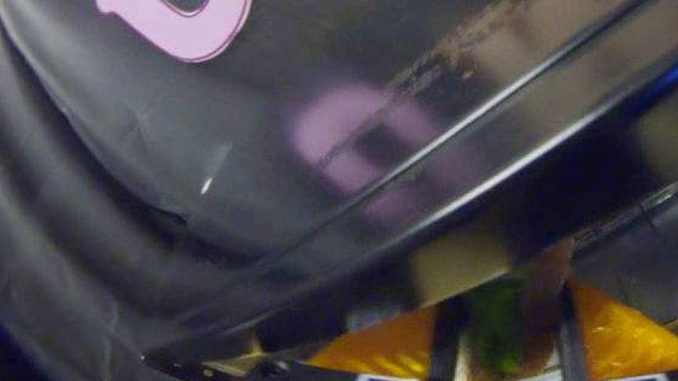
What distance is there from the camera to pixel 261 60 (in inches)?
22.06

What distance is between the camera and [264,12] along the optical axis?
49.9cm

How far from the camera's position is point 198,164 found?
744 mm

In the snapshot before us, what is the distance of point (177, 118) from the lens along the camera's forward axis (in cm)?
67.8

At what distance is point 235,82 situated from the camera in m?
0.599

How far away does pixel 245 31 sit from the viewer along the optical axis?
0.529 meters

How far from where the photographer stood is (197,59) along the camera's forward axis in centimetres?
58.3

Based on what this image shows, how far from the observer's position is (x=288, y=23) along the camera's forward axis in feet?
1.655
